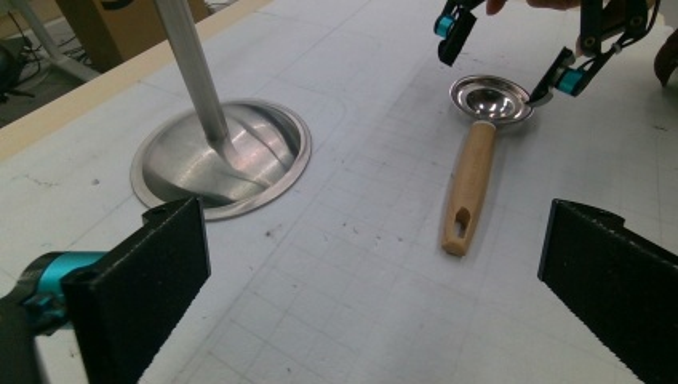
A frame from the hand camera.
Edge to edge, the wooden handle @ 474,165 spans 22 mm.
